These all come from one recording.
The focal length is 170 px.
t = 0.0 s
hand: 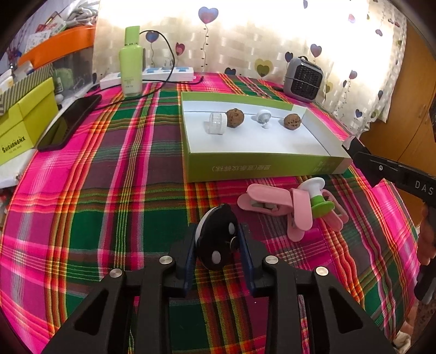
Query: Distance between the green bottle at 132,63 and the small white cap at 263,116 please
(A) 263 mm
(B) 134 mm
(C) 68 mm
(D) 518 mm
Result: (A)
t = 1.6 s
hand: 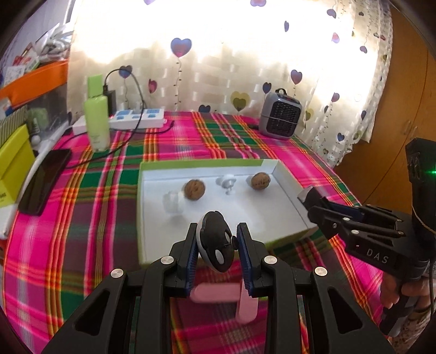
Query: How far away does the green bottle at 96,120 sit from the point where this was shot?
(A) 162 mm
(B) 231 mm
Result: (B)
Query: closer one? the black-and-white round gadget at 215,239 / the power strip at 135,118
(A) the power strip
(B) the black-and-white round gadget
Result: (B)
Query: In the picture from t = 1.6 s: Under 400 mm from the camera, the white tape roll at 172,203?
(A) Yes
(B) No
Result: (A)
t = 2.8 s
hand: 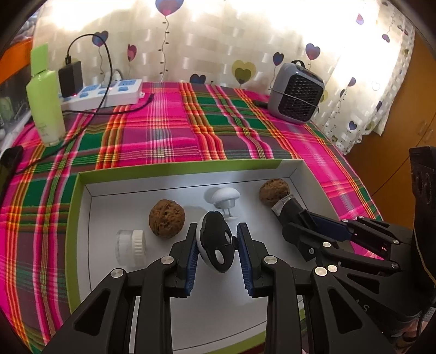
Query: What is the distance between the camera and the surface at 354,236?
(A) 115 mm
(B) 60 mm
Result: (A)
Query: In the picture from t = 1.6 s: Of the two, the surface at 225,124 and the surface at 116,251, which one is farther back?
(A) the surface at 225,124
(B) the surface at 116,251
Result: (A)
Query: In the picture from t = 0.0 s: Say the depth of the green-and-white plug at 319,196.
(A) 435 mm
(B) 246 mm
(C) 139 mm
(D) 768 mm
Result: (C)
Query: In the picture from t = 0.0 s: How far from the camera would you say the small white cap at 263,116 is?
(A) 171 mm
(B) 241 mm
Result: (B)
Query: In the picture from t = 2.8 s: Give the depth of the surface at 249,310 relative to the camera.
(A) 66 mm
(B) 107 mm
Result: (B)
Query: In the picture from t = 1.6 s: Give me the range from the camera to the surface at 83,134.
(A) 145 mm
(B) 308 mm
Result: (B)
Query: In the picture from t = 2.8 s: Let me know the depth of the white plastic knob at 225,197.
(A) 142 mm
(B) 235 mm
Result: (A)
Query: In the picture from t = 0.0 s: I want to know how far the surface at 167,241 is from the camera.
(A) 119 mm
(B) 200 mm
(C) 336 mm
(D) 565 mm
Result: (A)
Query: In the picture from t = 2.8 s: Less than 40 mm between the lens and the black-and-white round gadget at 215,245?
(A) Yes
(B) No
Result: (B)
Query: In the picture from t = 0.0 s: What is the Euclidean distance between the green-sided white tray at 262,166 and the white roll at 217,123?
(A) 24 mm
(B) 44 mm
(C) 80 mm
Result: (C)
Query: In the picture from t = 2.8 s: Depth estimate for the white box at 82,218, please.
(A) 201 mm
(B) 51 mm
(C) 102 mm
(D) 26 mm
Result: (C)
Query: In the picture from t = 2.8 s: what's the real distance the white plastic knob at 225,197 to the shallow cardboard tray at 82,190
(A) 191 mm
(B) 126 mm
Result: (B)
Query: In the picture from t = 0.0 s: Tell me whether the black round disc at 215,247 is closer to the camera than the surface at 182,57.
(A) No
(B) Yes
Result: (B)
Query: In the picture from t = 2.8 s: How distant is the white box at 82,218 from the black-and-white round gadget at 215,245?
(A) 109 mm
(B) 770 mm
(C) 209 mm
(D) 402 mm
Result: (A)
